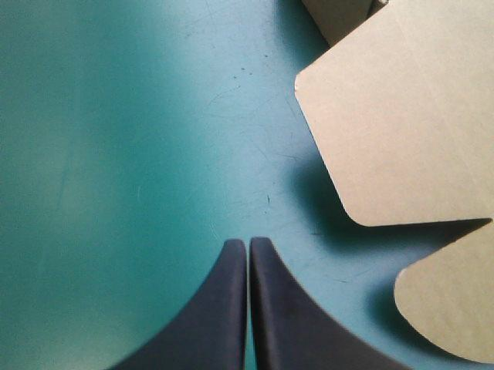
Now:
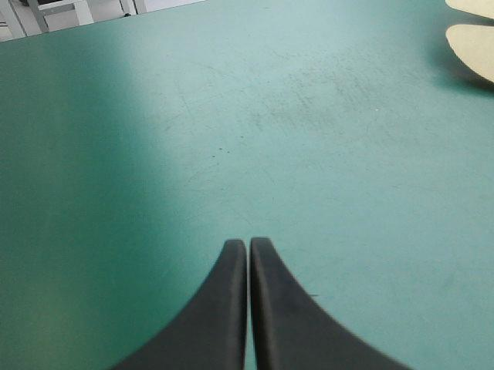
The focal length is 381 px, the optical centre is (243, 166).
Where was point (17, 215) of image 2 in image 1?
[41, 123]
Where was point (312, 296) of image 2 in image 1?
[318, 235]
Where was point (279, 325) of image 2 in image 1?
on the gripper
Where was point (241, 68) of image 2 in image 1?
out of view
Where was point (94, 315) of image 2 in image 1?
[124, 231]
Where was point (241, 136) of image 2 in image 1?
[266, 54]
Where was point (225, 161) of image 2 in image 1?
[246, 84]
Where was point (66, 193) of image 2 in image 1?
[87, 103]
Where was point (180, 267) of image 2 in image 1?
[199, 194]
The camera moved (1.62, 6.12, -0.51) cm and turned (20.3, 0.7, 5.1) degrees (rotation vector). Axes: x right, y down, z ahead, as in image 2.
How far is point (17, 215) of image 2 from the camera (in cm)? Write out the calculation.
Same point in image 1: (41, 123)
Lens distortion: small
Without the rotation = (41, 123) rotated by (-20.3, -0.7, -5.1) degrees = (31, 279)
Parallax in y = 279 - 215 = 64 px
Pixels from centre = 279 - 166 = 113 px
Depth = (focal length · move down - pixels from centre · move ahead) / parallax = (381 · 6.12 - 113 · (-0.51)) / 64 = (2331.72 - (-57.63)) / 64 = 2389.35 / 64 = 37.3 cm
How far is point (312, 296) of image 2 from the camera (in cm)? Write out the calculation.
Same point in image 1: (318, 235)
Lens distortion: small
Without the rotation = (318, 235) rotated by (-20.3, -0.7, -5.1) degrees = (336, 382)
Parallax in y = 382 - 296 = 86 px
Pixels from centre = 382 - 166 = 216 px
Depth = (focal length · move down - pixels from centre · move ahead) / parallax = (381 · 6.12 - 216 · (-0.51)) / 86 = (2331.72 - (-110.16)) / 86 = 2441.88 / 86 = 28.4 cm
